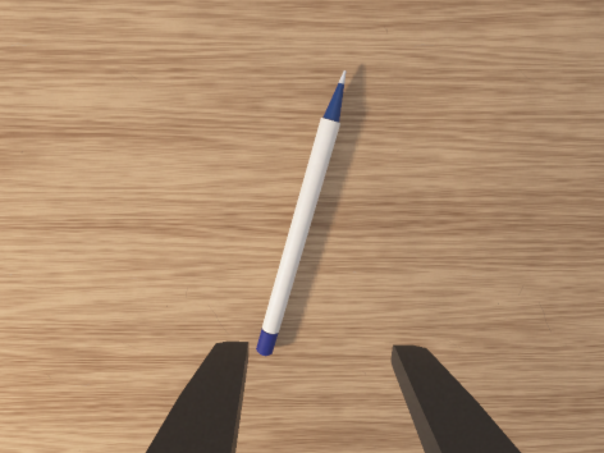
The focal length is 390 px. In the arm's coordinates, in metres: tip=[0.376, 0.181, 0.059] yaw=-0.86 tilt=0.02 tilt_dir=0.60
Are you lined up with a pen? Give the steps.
Pen: at (301, 220)
Spot straight below the gripper: (302, 225)
Offset right in the picture ≈ -0.001 m
Offset up in the picture ≈ 0.002 m
Picture right, in the arm's axes = (cos(yaw), sin(yaw)) = (cos(-0.86), sin(-0.86)) = (0.652, -0.758)
Picture up, in the arm's axes = (-sin(yaw), cos(yaw)) = (0.758, 0.652)
Move = offset right × picture right + offset up × picture up = -0.001 × (0.652, -0.758) + 0.002 × (0.758, 0.652) = (0.001, 0.002) m
Target = tip + move = (0.376, 0.181) + (0.001, 0.002) = (0.377, 0.183) m
Length of the move = √(0.001² + 0.002²) = 0.002 m
Lined up (within 0.02 m)? 0.002 < 0.02, so yes
